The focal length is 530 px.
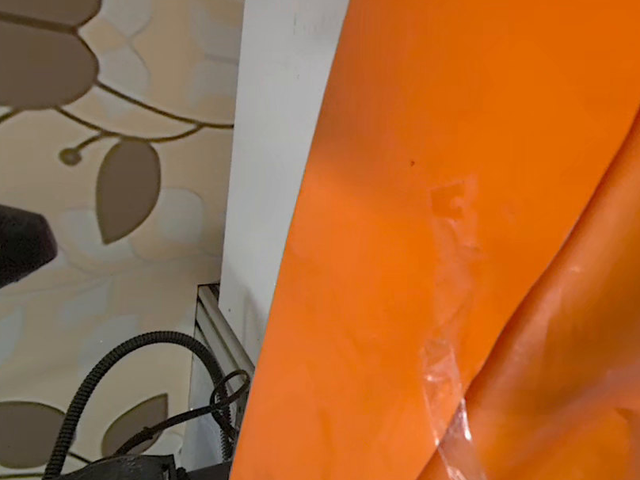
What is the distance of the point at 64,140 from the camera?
65.0 centimetres

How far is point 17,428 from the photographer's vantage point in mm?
720

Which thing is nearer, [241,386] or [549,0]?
[549,0]

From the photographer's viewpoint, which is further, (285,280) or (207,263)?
(207,263)

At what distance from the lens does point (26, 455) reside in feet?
2.405

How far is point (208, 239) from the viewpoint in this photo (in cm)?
73.1

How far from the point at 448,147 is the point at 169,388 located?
711 mm

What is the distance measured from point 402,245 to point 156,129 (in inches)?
22.83

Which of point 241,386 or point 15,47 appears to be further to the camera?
point 15,47

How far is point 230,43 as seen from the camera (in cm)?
67.2

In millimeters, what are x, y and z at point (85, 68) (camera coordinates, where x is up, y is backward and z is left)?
(162, -635, 216)

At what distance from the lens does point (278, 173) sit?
0.490 m

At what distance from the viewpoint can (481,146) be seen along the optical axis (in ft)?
0.371

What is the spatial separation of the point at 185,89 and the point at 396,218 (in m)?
0.574

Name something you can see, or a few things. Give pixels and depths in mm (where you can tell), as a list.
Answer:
- crinkled clear tape strip [456, 414]
- paper [505, 43]: 108 mm

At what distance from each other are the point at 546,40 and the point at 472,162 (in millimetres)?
30

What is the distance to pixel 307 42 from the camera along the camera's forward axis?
0.434 meters

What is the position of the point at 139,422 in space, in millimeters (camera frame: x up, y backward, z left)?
(-209, -773, 201)
